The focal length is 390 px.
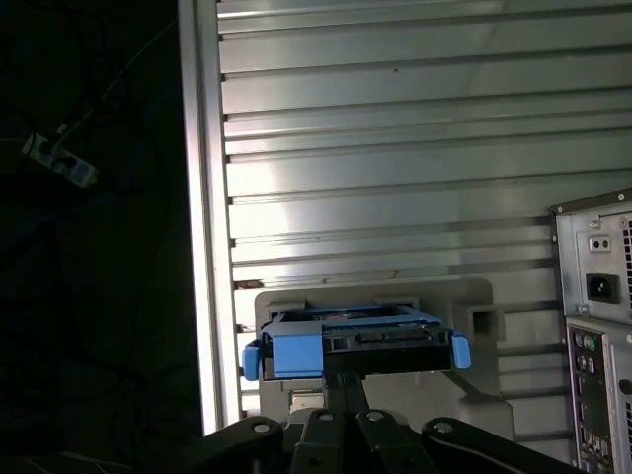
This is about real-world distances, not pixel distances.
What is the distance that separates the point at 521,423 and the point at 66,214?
1.308 meters

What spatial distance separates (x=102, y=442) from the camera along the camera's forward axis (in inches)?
46.67

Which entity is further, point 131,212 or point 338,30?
point 131,212

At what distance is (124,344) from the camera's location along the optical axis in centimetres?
119.1

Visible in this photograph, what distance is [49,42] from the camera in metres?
1.228

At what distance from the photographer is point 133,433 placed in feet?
3.893

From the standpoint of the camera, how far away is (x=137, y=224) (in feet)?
3.964

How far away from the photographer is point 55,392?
1184 millimetres

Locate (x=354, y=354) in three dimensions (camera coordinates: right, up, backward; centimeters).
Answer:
(2.0, -5.9, -20.8)

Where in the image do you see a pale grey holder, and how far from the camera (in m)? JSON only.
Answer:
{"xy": [474, 326], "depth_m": 0.345}

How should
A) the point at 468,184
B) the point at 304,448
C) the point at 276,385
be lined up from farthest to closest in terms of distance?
the point at 468,184 > the point at 276,385 > the point at 304,448

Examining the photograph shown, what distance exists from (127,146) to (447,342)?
1.261 metres

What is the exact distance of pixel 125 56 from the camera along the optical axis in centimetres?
123.4

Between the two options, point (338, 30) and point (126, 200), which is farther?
point (126, 200)

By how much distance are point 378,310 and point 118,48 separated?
1325mm

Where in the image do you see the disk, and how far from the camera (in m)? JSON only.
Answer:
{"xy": [355, 341], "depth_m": 0.208}

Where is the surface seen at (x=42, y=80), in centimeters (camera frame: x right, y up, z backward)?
(-86.4, 51.2, -122.1)

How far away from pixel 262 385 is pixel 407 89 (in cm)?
30.9

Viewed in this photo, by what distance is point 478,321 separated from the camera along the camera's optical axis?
1.115 ft
